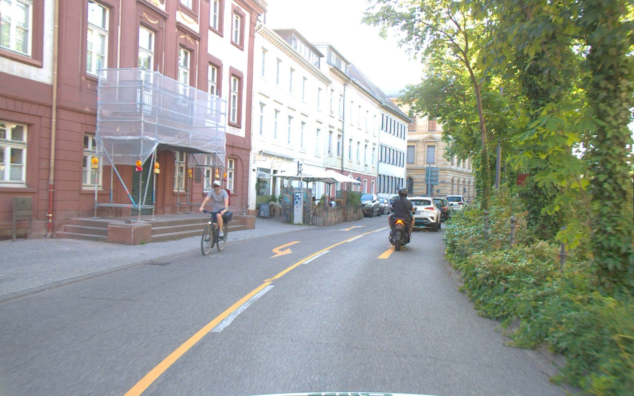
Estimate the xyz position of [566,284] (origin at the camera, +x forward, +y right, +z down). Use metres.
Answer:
(5.62, 2.58, 0.90)

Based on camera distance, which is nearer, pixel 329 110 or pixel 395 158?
pixel 329 110

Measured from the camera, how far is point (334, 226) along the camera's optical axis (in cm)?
2677

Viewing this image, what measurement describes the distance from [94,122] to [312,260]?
8.70 m

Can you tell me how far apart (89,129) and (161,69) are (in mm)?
4653

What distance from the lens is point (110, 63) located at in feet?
57.4

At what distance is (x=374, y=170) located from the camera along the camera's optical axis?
195 feet

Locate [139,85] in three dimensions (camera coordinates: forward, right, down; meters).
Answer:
(16.19, -5.56, -3.16)

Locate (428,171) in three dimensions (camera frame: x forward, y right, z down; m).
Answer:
(70.48, 14.10, -2.98)

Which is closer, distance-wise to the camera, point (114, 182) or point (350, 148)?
point (114, 182)

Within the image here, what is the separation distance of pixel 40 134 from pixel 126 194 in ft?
12.4

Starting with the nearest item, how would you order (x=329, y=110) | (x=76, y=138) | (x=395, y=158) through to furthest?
1. (x=76, y=138)
2. (x=329, y=110)
3. (x=395, y=158)

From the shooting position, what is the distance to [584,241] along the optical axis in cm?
587

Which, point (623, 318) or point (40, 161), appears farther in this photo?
point (40, 161)

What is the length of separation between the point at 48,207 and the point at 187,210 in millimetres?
7442

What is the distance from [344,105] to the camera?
48.2 meters

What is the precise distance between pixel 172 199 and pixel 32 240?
22.9 ft

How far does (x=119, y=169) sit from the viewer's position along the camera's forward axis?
1783 cm

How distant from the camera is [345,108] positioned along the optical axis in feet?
158

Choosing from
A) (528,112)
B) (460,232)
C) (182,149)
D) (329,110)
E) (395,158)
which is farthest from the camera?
(395,158)

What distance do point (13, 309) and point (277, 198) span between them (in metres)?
25.4

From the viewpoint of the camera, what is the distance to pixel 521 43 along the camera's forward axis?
521 cm

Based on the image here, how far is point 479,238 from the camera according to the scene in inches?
478
